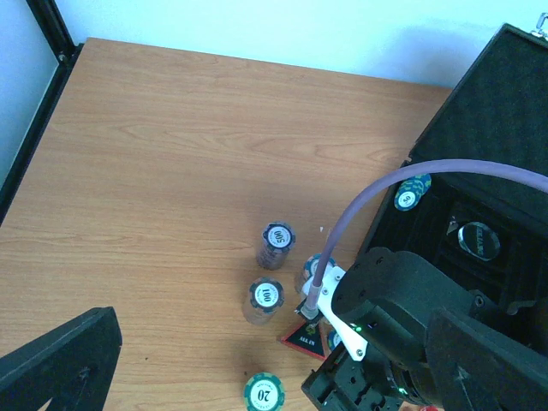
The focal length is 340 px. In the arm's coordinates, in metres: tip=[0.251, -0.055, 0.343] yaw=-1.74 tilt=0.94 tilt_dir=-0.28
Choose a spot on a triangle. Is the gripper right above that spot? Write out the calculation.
Triangle: pixel (306, 338)
Where the gripper would land: (229, 374)
Error right in the picture ≈ 0.092 m
Error up in the picture ≈ 0.041 m
Picture right, in the arm's axes = (cos(yaw), sin(yaw)) = (cos(-1.74), sin(-1.74)) = (-0.168, -0.986)
Picture up, in the arm's axes = (-sin(yaw), cos(yaw)) = (0.986, -0.168)
Move = error right × picture right + error up × picture up = 0.092 × (-0.168, -0.986) + 0.041 × (0.986, -0.168) = (0.025, -0.098) m
Goal = tip + move = (0.251, -0.055) + (0.025, -0.098) = (0.276, -0.153) m
Distance to move = √(0.025² + (-0.098)²) = 0.101 m
Lined up (within 0.02 m)? 0.101 ≥ 0.02, so no
